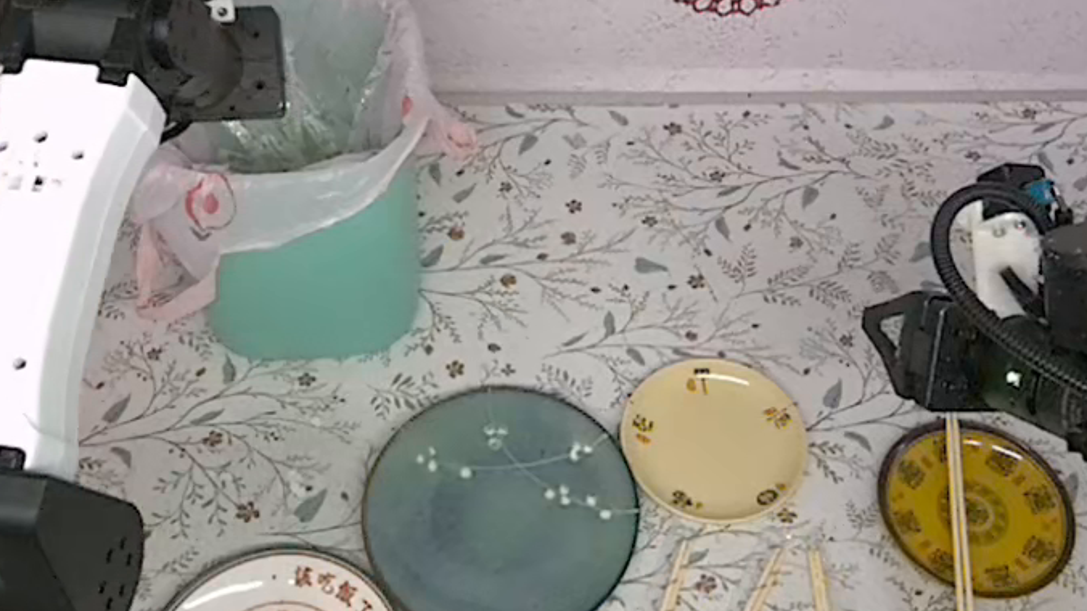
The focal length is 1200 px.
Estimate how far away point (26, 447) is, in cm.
47.4
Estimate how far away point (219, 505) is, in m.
0.956
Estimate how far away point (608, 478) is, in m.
0.946
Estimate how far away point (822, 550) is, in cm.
93.1
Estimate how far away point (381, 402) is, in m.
1.015
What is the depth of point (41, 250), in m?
0.502
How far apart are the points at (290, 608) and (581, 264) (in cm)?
39.9
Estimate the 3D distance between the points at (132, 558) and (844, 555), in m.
0.579
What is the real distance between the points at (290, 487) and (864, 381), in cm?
49.2
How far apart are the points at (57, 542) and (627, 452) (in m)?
0.564
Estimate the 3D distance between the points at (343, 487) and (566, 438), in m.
0.185
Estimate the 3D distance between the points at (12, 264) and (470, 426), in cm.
53.8
